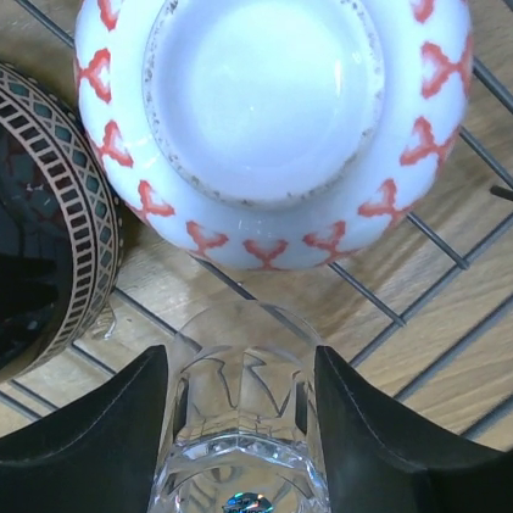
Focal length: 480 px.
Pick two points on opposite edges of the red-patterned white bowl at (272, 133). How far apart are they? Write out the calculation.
Actual span ≈ 9.3 cm
Edges: (89, 134), (456, 134)
Span in the image = 456 - 89 = 367 px
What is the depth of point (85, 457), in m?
0.076
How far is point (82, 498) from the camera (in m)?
0.074
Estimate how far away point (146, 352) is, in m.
0.139
